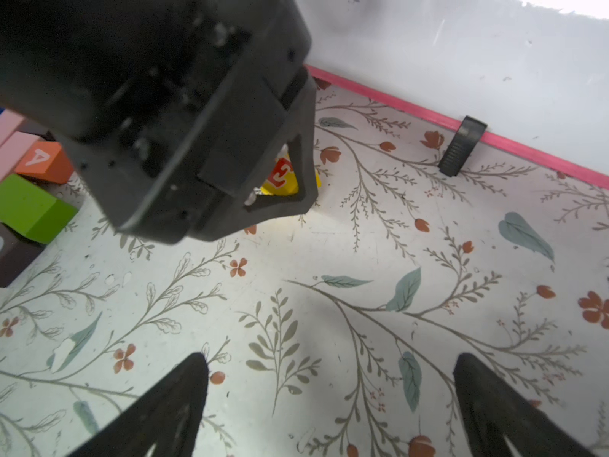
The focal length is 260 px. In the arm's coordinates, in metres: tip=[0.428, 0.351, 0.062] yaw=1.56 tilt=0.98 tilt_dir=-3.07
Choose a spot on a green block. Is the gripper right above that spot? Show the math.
Green block: pixel (29, 206)
Where the gripper would land: (343, 373)
Offset right in the image ≈ -0.218 m
Offset up in the image ≈ 0.095 m
Image right, in the arm's axes = (cos(yaw), sin(yaw)) = (cos(1.56), sin(1.56)) = (0.011, 1.000)
Image up, in the arm's axes = (-sin(yaw), cos(yaw)) = (-1.000, 0.011)
Move = offset right × image right + offset up × image up = -0.218 × (0.011, 1.000) + 0.095 × (-1.000, 0.011) = (-0.097, -0.217) m
Target = tip + move = (0.428, 0.351) + (-0.097, -0.217) = (0.331, 0.134) m
Distance to move = √((-0.097)² + (-0.217)²) = 0.238 m
Lined up (within 0.02 m)? 0.238 ≥ 0.02, so no
